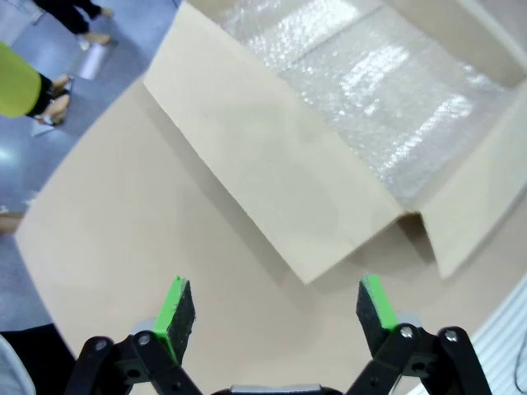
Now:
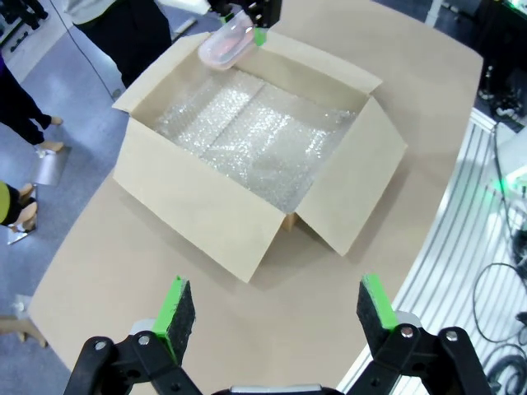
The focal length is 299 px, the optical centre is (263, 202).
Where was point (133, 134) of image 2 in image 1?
[184, 26]
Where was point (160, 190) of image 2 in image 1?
[206, 113]
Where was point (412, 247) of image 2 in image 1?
[511, 283]
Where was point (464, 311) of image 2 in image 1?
[511, 354]
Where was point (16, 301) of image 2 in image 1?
[28, 198]
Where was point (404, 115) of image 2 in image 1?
out of view
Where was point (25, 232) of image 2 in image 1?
[52, 125]
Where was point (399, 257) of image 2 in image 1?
[495, 292]
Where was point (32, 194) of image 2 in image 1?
[66, 86]
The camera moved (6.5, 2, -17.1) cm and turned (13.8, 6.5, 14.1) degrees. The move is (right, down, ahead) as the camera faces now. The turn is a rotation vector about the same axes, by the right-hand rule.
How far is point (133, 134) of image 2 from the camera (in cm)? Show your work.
Match in image 1: (184, 26)
Lens distortion: too large to triangulate
Estimated depth: about 49.7 cm
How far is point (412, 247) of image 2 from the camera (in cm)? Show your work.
Match in image 1: (511, 283)
Lens distortion: too large to triangulate
Estimated depth: about 47.4 cm
